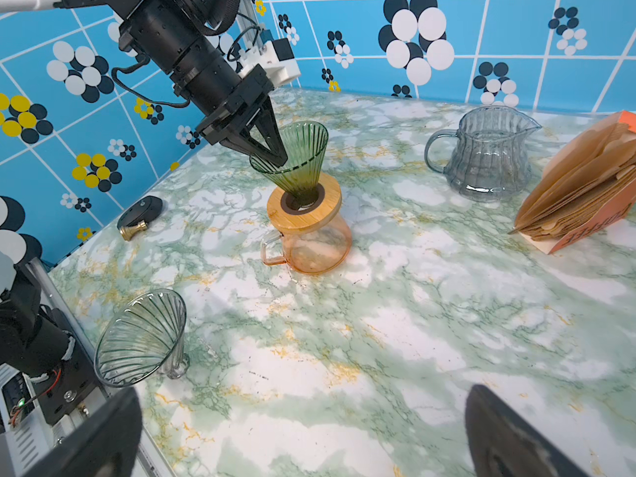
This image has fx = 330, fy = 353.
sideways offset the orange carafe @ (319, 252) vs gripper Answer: Right by 3.0 cm.
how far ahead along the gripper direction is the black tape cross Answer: Black tape cross not visible.
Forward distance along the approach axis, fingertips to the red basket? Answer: No red basket in this image.
